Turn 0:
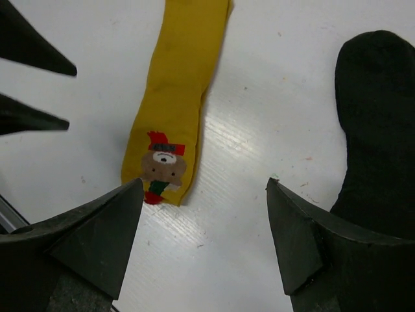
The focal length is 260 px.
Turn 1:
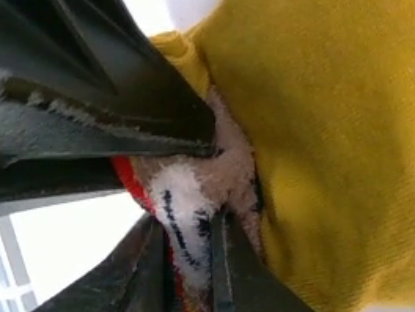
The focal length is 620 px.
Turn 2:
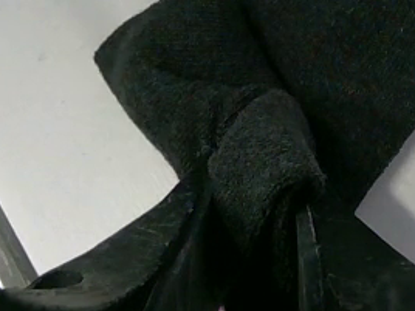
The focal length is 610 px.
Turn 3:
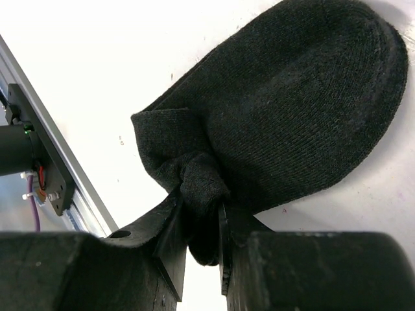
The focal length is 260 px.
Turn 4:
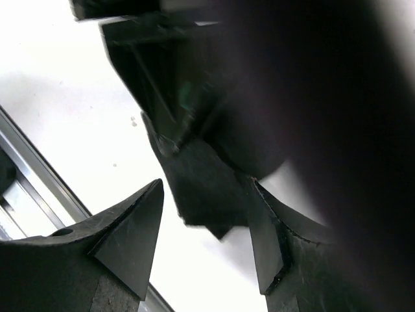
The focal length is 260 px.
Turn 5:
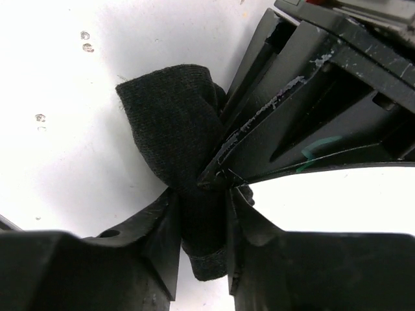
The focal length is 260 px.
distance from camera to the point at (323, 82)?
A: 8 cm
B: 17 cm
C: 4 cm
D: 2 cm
A
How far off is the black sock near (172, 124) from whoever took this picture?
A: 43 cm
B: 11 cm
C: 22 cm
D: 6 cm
B
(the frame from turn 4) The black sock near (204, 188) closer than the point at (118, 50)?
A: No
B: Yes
A
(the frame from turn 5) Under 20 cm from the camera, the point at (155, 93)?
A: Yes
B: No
A
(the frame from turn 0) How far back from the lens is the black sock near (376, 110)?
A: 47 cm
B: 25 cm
B
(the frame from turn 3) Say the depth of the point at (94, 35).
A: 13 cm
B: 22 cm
B
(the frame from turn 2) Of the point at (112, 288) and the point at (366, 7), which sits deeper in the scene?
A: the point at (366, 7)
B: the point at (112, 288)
A
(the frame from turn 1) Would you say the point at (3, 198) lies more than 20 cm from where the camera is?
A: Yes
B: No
B
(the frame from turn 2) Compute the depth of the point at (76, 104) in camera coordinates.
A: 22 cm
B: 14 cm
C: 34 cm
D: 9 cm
A
